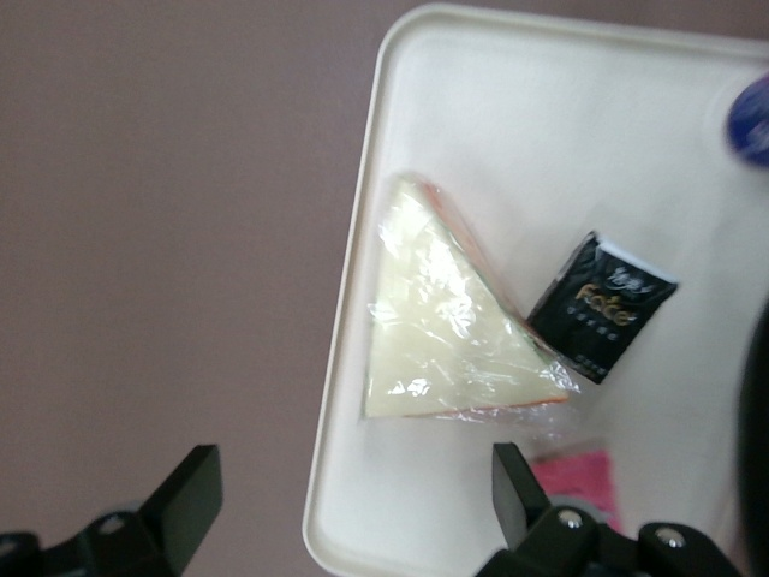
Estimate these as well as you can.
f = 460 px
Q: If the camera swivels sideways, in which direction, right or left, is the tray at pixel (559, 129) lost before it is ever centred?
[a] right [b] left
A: [b]
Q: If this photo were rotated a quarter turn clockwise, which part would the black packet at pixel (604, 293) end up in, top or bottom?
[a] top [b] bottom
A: [b]
